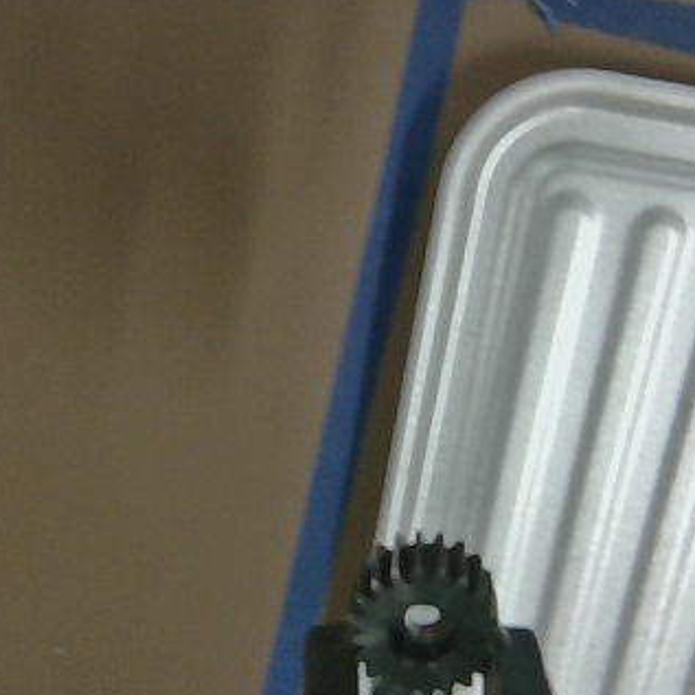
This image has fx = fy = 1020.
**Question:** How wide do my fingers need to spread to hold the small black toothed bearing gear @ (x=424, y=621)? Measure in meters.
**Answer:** 0.021 meters.

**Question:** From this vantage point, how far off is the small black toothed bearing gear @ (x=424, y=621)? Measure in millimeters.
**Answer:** 151 millimeters.

